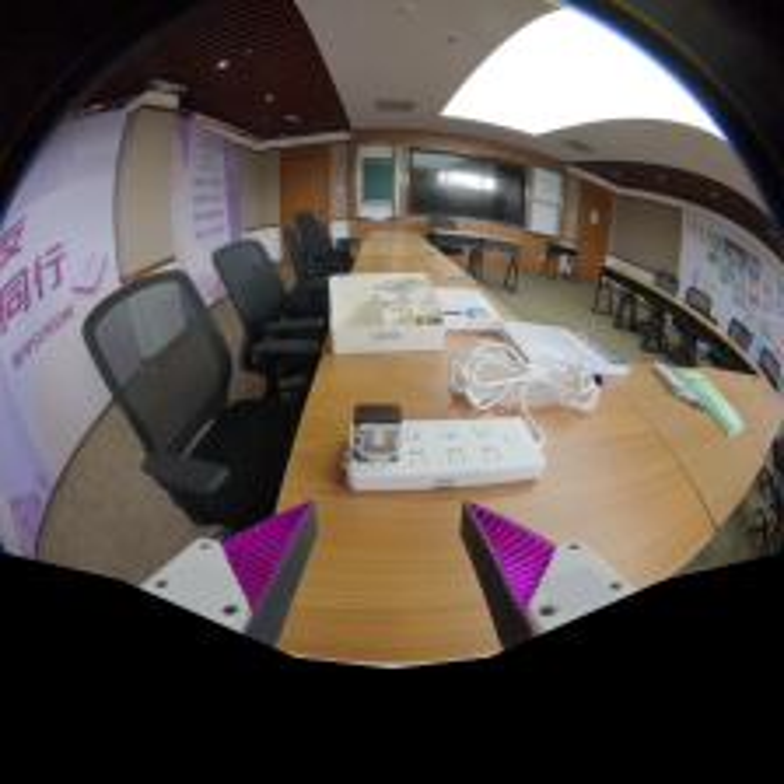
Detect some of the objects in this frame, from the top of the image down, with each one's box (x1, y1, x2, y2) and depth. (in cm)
large black display screen: [410, 150, 525, 228], 451.7 cm
black office chair: [294, 210, 354, 273], 240.8 cm
black office chair: [214, 238, 326, 396], 88.6 cm
black office chair: [80, 270, 301, 528], 62.4 cm
white storage box: [329, 273, 444, 354], 57.4 cm
white book: [434, 287, 500, 332], 69.6 cm
white book: [500, 322, 630, 374], 58.9 cm
coiled white cable: [448, 340, 598, 448], 50.1 cm
white power strip: [346, 416, 546, 490], 32.5 cm

